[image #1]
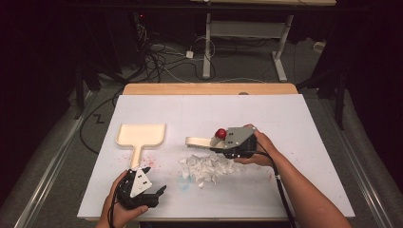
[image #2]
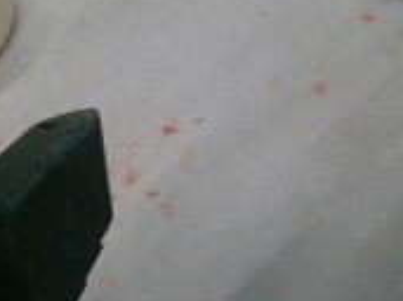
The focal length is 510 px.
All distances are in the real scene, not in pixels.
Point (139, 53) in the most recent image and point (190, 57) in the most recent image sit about 2 centimetres from each other.
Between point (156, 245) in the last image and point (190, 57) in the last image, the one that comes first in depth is point (156, 245) in the last image.
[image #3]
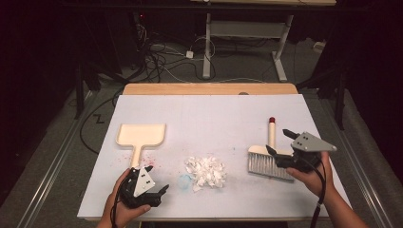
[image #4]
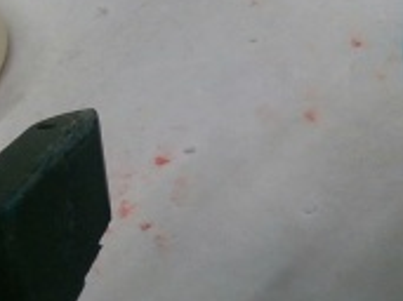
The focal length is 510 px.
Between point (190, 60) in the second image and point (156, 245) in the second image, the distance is 6 centimetres.
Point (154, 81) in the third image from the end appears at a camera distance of 17 centimetres.
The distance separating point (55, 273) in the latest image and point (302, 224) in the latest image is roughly 7 centimetres.
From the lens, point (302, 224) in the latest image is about 13 centimetres away.
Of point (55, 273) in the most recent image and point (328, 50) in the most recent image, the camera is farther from point (328, 50) in the most recent image.
